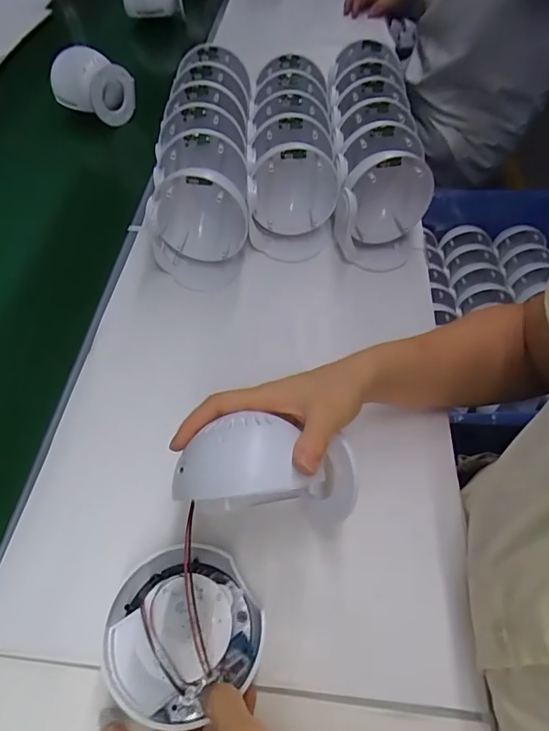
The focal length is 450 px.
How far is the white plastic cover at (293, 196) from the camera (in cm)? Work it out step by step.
Opposite edges: (293, 143), (293, 262)
Actual size ≈ 14.1 cm
Apparent size = 262 - 143 = 119 px
Distance from the camera = focal length · actual size / apparent size = 450 · 14.1 / 119 = 53.3 cm
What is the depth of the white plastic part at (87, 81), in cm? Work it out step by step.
Opposite edges: (51, 67), (135, 103)
Actual size ≈ 14.7 cm
Apparent size = √((135 - 51)² + (103 - 67)²) = 91 px
Distance from the camera = focal length · actual size / apparent size = 450 · 14.7 / 91 = 72.7 cm
